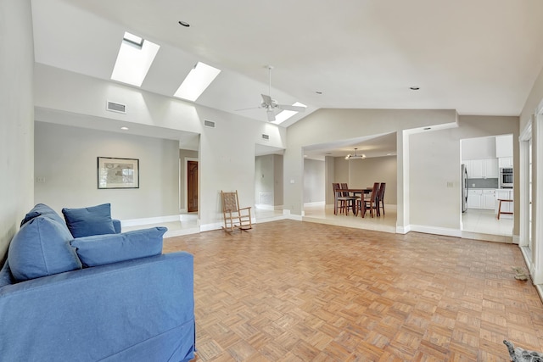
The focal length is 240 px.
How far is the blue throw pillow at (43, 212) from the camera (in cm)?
198.1
